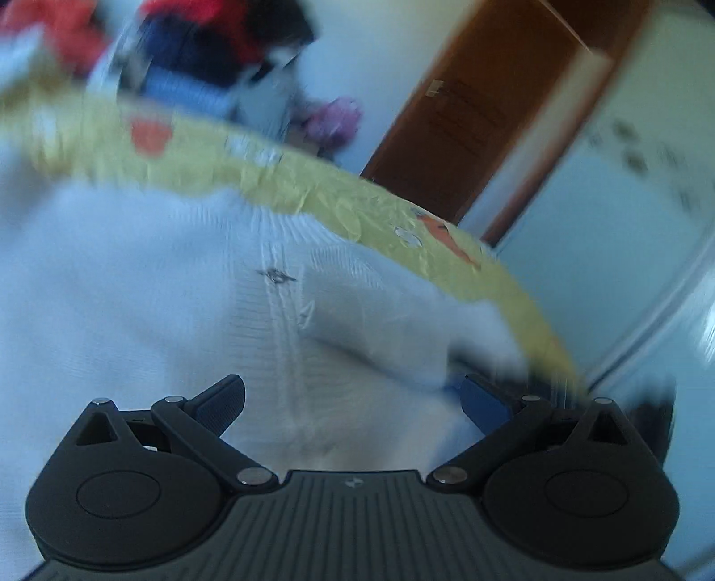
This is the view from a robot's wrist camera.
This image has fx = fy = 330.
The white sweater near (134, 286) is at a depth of 20 cm.
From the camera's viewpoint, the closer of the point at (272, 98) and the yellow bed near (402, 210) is the yellow bed near (402, 210).
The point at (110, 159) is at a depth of 28 cm.
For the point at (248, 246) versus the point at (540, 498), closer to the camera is the point at (540, 498).
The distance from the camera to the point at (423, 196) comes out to 238 cm.
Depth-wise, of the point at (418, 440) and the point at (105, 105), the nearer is the point at (418, 440).
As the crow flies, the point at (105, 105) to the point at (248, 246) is 40 cm.
